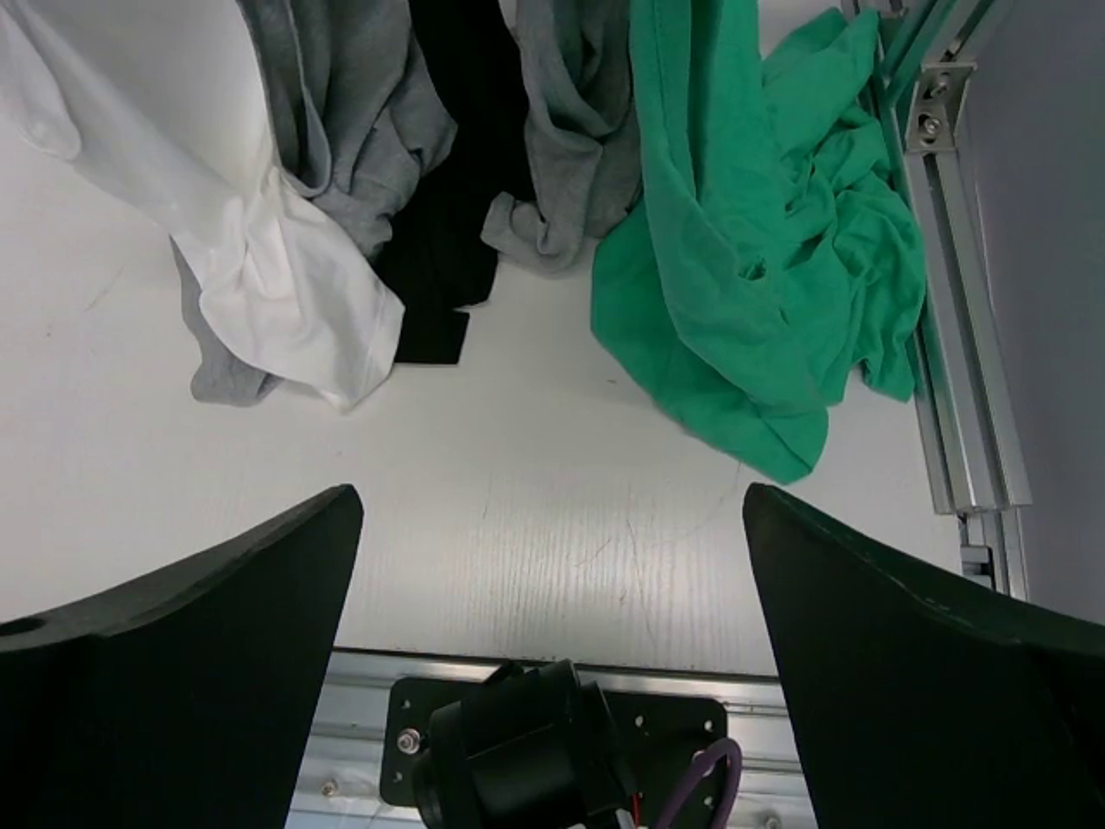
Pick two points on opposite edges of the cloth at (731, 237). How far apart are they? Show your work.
Physical size ≈ 19.5 cm
Edges: (619, 226), (923, 257)
Apparent size = √((923 - 619)² + (257 - 226)²) = 306 px
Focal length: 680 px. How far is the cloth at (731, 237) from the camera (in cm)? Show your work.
Distance from the camera = focal length × physical size / apparent size = 680 × 19.5 / 306 = 43.3 cm
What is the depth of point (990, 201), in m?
0.46
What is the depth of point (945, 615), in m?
0.08
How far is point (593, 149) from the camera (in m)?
0.41
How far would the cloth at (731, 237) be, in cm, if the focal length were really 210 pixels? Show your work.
Distance from the camera = focal length × physical size / apparent size = 210 × 19.5 / 306 = 13.4 cm
